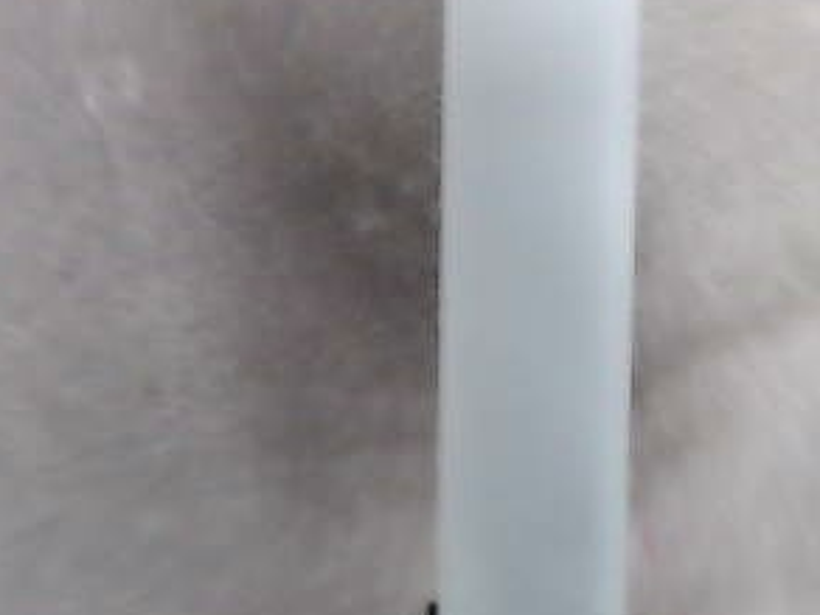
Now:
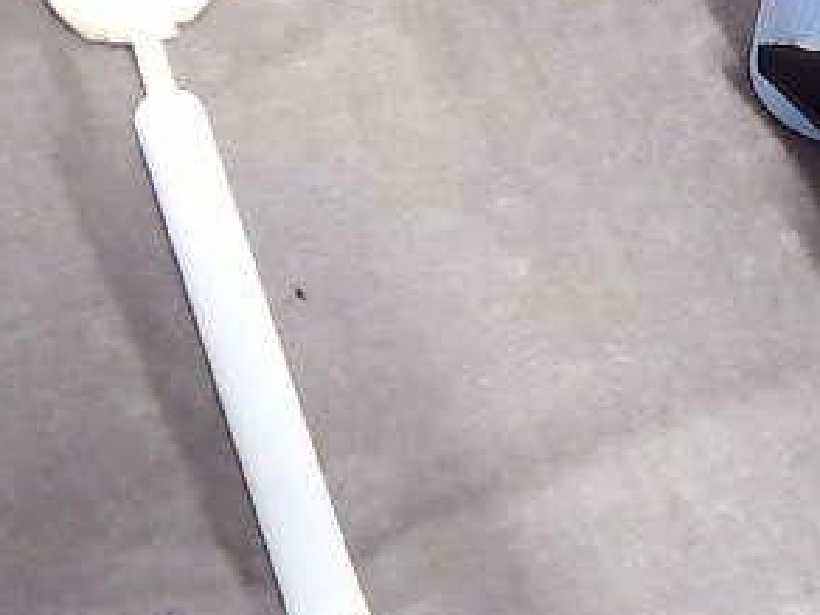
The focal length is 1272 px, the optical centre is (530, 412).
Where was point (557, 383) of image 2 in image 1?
out of view
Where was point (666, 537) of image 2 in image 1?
out of view
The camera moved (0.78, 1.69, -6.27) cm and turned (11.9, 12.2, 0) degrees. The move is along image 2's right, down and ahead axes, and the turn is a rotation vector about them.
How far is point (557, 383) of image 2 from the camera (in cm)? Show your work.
In image 1: out of view, so can't triangulate
Depth by eye ≈ 36.3 cm
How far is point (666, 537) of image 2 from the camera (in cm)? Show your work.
In image 1: out of view, so can't triangulate
Depth by eye ≈ 35.1 cm
